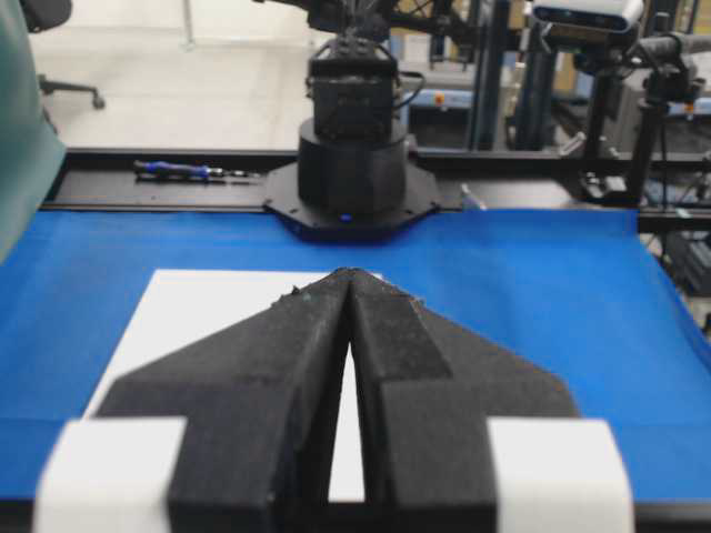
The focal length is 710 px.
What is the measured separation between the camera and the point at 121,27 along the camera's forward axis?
13.440ft

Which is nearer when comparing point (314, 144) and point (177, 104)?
point (314, 144)

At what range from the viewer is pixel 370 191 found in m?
0.779

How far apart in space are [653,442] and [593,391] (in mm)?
19

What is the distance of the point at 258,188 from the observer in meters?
0.879

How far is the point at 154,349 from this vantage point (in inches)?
5.16

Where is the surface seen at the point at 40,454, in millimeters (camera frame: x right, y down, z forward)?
(-40, 25, 93)

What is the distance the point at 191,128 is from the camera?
2.967 metres

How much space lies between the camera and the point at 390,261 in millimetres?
728

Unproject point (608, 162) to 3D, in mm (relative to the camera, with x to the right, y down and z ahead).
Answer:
(352, -133, 940)

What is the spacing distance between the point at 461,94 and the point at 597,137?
3.834ft

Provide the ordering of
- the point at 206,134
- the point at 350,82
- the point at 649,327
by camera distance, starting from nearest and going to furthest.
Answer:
1. the point at 649,327
2. the point at 350,82
3. the point at 206,134

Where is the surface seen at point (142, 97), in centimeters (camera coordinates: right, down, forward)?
(-93.5, -77.3, 330.0)

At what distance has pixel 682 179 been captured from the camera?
91.8 cm

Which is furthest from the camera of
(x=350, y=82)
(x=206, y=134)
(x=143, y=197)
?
(x=206, y=134)

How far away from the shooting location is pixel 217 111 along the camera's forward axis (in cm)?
315.2

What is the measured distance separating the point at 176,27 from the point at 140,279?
3.716m

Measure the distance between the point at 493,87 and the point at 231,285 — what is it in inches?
56.24

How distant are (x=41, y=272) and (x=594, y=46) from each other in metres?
0.561

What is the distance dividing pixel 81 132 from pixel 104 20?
1463 mm

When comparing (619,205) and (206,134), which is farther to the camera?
(206,134)

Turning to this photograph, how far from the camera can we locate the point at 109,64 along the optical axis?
3.745m

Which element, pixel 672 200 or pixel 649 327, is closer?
pixel 649 327
